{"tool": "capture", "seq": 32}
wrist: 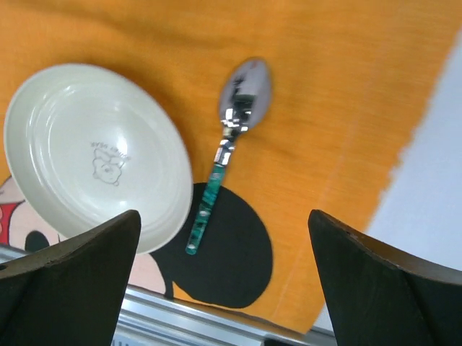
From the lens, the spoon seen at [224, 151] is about 261 mm away.
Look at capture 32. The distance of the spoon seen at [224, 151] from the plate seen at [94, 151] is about 136 mm.
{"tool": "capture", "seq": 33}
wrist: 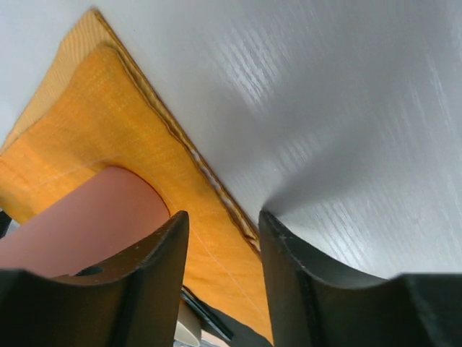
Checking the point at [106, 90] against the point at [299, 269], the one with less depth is the point at [299, 269].
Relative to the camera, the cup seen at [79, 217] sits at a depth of 153 mm.
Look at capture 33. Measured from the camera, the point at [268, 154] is 115 mm away.
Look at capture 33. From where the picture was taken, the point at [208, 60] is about 99 mm away.
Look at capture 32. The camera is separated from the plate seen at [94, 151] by 289 mm.
